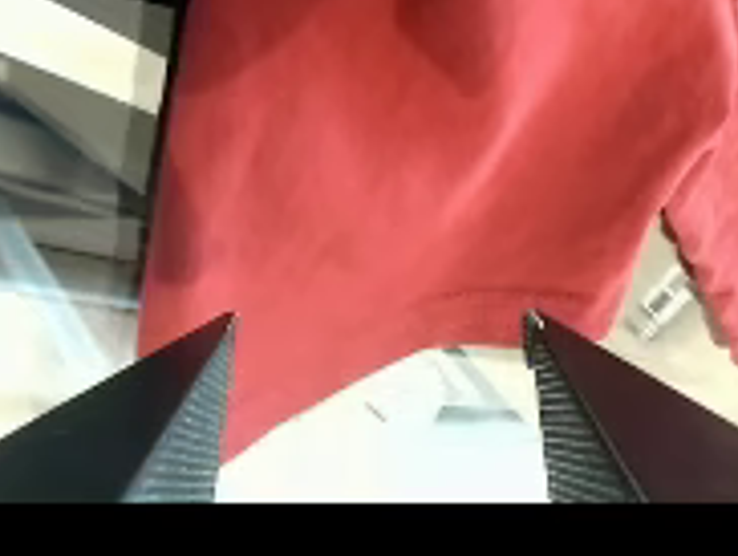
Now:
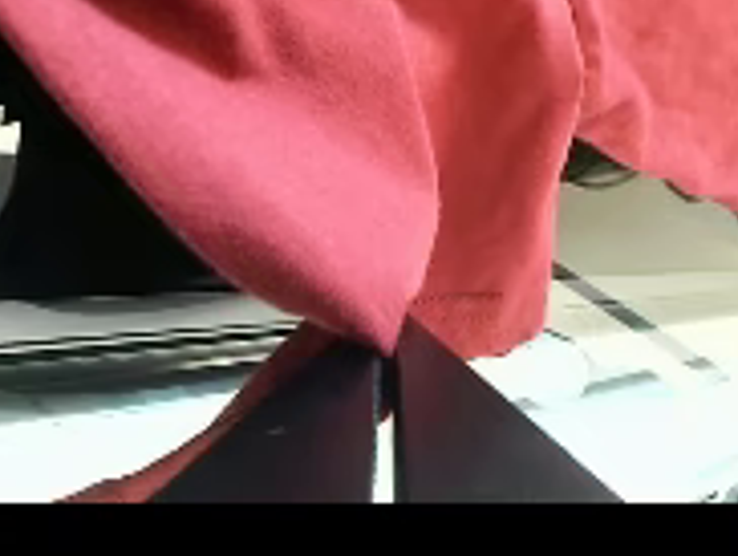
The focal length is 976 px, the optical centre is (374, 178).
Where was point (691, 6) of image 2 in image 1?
out of view
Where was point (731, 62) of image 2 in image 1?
out of view
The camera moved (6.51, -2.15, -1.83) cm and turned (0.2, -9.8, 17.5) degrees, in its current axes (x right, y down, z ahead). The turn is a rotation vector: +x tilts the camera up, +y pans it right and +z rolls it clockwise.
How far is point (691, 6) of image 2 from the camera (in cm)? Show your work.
Same point in image 1: out of view, so can't triangulate
Depth ≈ 30.6 cm
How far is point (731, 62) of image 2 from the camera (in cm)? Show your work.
Same point in image 1: out of view, so can't triangulate
Depth ≈ 34.4 cm
